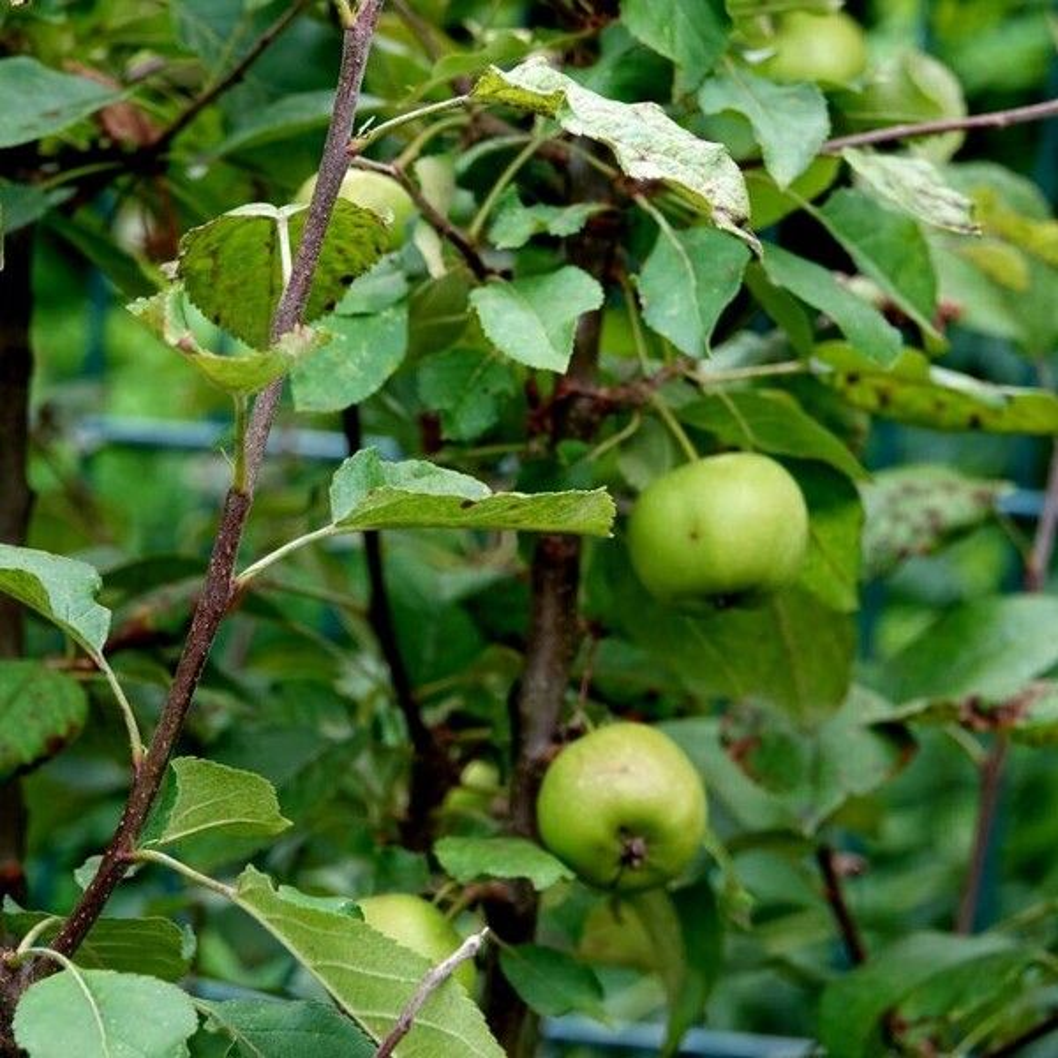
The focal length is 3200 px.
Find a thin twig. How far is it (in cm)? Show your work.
Location: (432, 216)
Edge pixels: (355, 159), (494, 274)
Size in pixels = √((494 - 355)² + (274 - 159)²) = 180 px
True size ≈ 5.9 cm
Depth = focal length · true size / size in pixels = 3200 · 5.9 / 180 = 104.9 cm
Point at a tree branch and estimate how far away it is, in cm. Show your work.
Location: (431, 990)
Edge pixels: (376, 1057), (485, 928)
Size in pixels = √((485 - 376)² + (1057 - 928)²) = 169 px
True size ≈ 4.5 cm
Depth = focal length · true size / size in pixels = 3200 · 4.5 / 169 = 85.2 cm
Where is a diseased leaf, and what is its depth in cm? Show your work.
Location: (536, 314)
Edge pixels: (482, 328), (602, 297)
Size in pixels = √((602 - 482)² + (328 - 297)²) = 124 px
True size ≈ 3.9 cm
Depth = focal length · true size / size in pixels = 3200 · 3.9 / 124 = 100.6 cm
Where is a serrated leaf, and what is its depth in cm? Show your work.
Location: (454, 501)
Edge pixels: (330, 491), (612, 519)
Size in pixels = √((612 - 330)² + (519 - 491)²) = 283 px
True size ≈ 7.9 cm
Depth = focal length · true size / size in pixels = 3200 · 7.9 / 283 = 89.3 cm
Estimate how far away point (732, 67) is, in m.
1.09
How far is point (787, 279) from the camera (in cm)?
108.3
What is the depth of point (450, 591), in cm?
130.8
